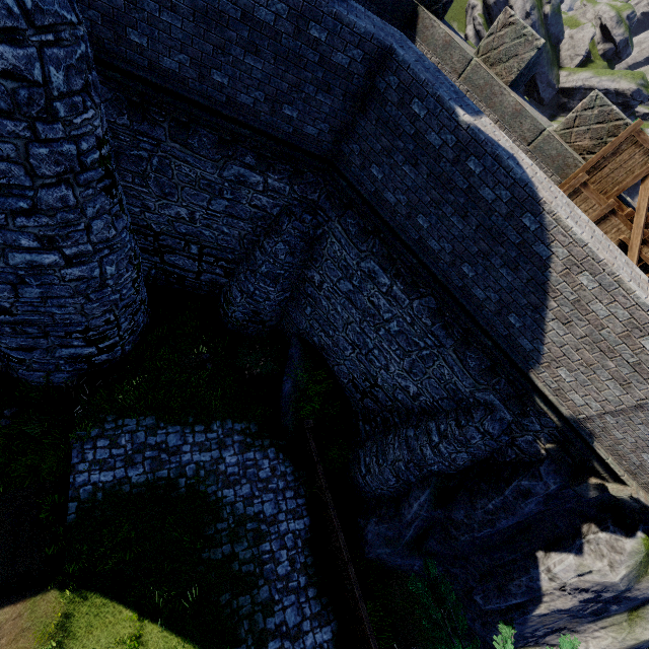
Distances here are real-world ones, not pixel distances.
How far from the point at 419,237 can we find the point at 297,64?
14.2 ft

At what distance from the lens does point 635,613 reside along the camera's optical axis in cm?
993

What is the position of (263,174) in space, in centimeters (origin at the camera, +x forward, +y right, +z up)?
(903, -171, 416)

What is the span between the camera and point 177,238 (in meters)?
11.1

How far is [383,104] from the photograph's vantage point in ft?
22.1

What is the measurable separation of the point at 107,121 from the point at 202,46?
336cm

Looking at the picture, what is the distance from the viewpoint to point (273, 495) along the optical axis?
1116 cm

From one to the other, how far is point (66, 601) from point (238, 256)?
10.7 metres

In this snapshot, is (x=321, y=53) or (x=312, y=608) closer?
(x=321, y=53)

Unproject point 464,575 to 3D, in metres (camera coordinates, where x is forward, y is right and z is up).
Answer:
(10.72, 4.64, -8.29)

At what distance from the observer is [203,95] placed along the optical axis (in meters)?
6.91

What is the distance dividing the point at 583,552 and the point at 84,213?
14.7 metres

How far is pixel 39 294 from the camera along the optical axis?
7.54m

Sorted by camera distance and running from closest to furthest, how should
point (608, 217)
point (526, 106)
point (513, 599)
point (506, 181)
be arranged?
1. point (506, 181)
2. point (608, 217)
3. point (526, 106)
4. point (513, 599)

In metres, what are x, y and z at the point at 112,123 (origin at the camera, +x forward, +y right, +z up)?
(7.88, -5.16, 4.89)

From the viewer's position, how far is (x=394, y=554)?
36.9ft

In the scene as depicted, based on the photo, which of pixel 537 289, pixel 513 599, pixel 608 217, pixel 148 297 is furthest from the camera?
pixel 148 297

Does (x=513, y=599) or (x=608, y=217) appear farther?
(x=513, y=599)

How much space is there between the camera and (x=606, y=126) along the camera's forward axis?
307 inches

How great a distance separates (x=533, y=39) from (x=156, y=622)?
17.3 meters

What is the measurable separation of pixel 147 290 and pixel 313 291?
680 centimetres

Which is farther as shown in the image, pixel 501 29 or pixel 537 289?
pixel 501 29

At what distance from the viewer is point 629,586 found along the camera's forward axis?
8.45 m
